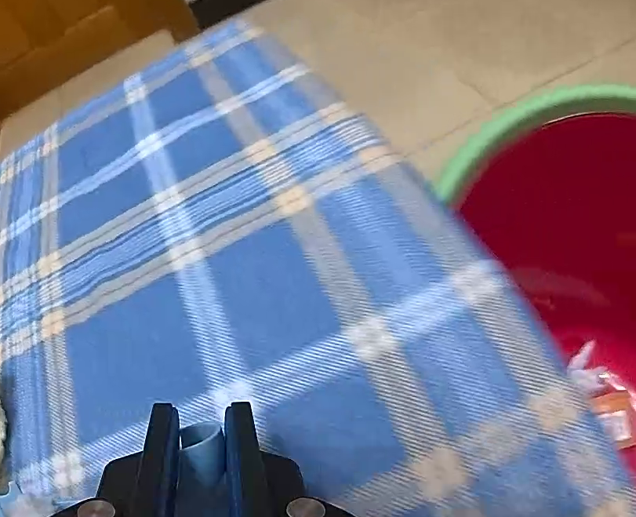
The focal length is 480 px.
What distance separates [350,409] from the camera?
0.139m

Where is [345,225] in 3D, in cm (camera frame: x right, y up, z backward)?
(1.0, 1.2, -17.9)

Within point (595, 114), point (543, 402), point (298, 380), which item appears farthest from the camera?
point (595, 114)

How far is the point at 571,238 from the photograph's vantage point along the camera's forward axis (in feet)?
0.900

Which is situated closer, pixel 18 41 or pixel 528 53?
pixel 528 53

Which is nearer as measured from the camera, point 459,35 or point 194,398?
point 194,398

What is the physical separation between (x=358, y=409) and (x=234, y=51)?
231 mm

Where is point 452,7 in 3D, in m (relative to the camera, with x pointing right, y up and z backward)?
(0.441, 0.744, -1.288)

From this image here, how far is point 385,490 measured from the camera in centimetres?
12.2

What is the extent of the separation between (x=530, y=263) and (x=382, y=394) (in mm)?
189

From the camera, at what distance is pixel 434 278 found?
0.518ft

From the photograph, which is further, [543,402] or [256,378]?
[256,378]

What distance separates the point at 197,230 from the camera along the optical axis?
196 mm

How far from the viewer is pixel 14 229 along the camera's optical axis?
23.5cm

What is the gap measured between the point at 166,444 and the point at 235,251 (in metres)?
0.098

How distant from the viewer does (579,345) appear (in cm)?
35.8

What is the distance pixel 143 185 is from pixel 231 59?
0.348ft

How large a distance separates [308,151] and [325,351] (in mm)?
94

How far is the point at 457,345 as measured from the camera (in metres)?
0.142

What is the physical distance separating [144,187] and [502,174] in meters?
0.174

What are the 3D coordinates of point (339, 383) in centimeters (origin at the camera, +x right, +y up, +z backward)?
(0.7, -3.7, -14.4)

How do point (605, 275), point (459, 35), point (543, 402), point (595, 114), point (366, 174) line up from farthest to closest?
point (459, 35) > point (605, 275) > point (595, 114) > point (366, 174) > point (543, 402)

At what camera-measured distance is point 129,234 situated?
0.674 feet
